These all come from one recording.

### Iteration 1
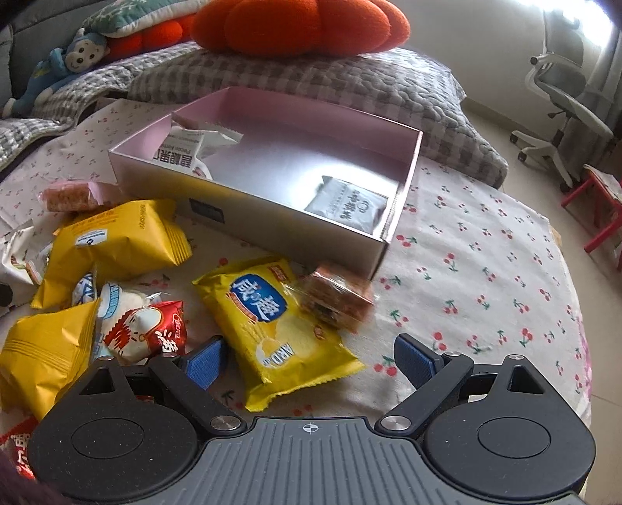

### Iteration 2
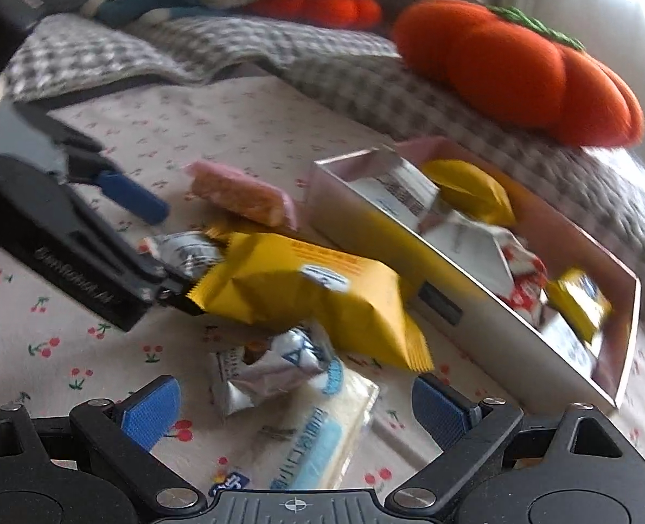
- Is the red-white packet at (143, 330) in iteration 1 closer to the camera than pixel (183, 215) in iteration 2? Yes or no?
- Yes
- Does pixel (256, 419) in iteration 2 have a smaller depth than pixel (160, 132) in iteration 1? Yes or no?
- Yes
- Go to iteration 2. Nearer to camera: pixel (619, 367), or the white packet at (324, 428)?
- The white packet at (324, 428)
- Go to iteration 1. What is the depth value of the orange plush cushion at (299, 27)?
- ~277 millimetres
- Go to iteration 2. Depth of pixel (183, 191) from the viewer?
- ~305 millimetres
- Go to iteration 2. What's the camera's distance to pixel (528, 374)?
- ~208 millimetres
